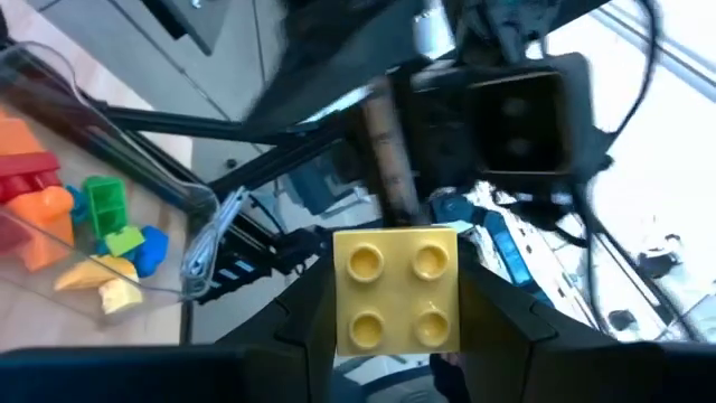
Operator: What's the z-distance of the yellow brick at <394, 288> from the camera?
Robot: 9.3 centimeters or so.
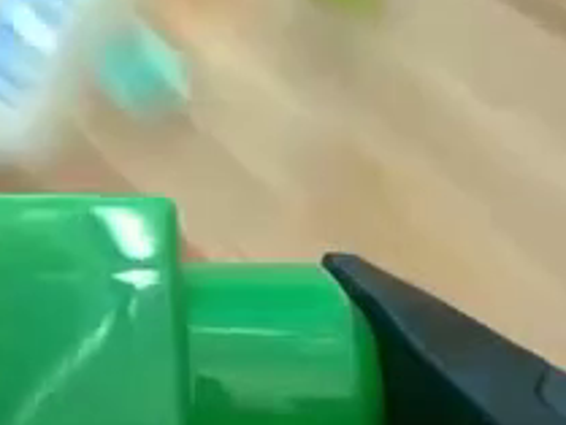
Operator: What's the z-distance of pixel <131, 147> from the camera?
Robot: 46.8 centimeters or so.
